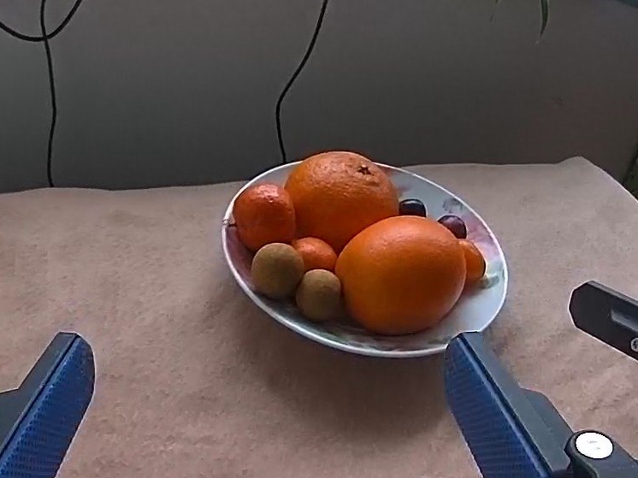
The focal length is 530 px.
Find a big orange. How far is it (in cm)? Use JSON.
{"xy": [399, 271], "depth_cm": 25.4}
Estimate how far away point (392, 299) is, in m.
0.253
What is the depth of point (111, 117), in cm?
48.4
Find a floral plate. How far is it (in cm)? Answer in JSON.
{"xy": [481, 302], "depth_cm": 28.5}
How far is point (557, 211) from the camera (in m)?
0.418
